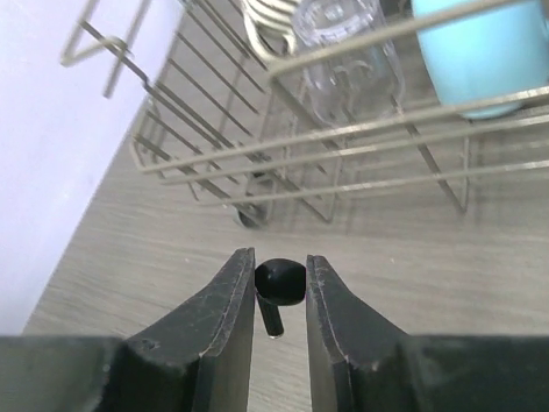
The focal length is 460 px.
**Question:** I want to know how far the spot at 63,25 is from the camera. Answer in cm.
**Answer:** 72.1 cm.

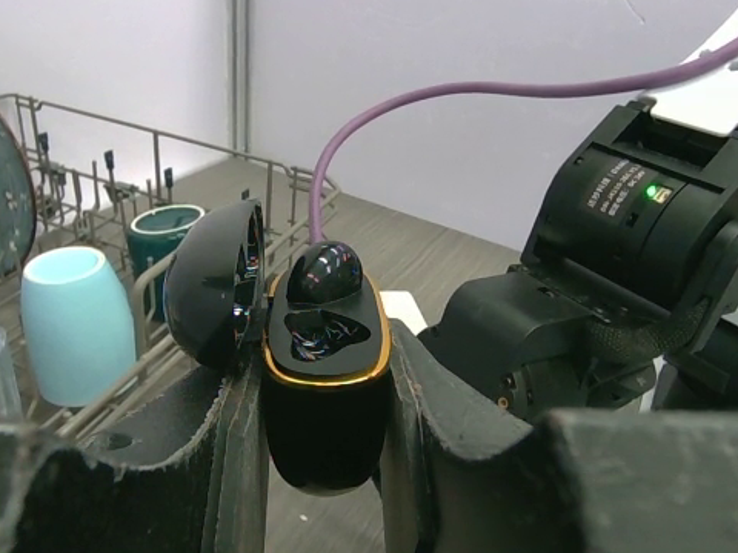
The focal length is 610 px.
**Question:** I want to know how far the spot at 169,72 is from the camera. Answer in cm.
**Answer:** 88.9 cm.

